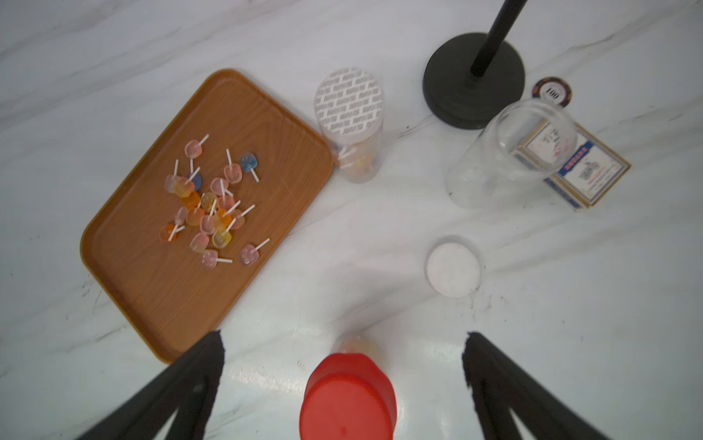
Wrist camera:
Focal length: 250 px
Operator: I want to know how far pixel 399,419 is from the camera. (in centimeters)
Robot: 25.1 centimeters.
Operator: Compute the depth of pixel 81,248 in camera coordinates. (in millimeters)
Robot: 321 millimeters.
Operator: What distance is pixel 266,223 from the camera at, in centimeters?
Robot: 30.1 centimeters.
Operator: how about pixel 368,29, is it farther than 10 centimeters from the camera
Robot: Yes.
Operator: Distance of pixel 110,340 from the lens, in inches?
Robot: 12.0 inches.
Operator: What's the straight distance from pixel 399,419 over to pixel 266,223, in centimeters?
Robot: 24.5 centimeters.
